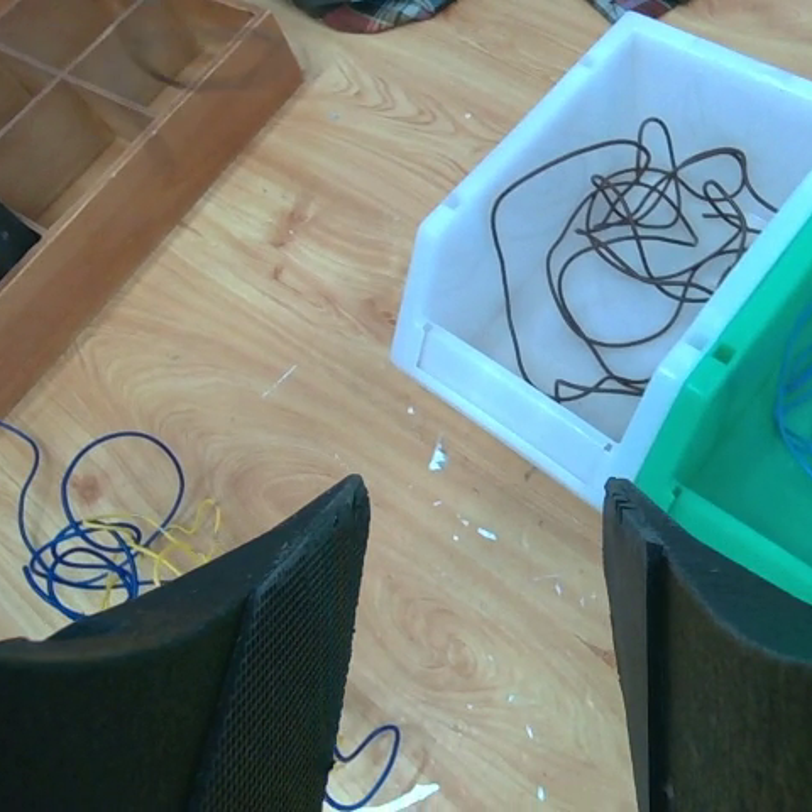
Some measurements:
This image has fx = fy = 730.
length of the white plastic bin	18.5 cm
